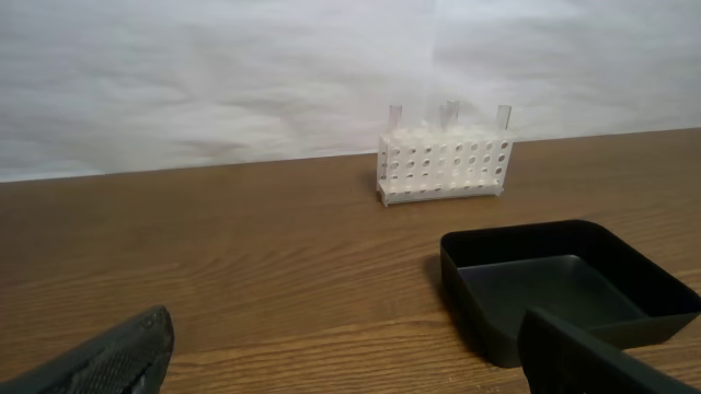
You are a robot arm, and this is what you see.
- For this image, is the spot at column 68, row 37 less than 0.2 m away from the camera? Return a boolean.
- false
- How far off is the spot at column 408, row 234 from whoever took this picture in m?
- 0.439 m
- What depth would a depth sensor at the camera report for the spot at column 543, row 305 in m?
- 0.334 m
- Give the depth of the spot at column 498, row 310 relative to the camera. (Unit: m)
- 0.330 m
- How far off is the spot at column 237, row 39 from the spot at column 498, row 310 in m?
- 0.502 m
- From where the camera stands, is the spot at column 237, row 39 or the spot at column 244, row 263 closer?
- the spot at column 244, row 263
- camera to the spot at column 588, row 32 distance pls
(Unit: m)
- 0.625 m
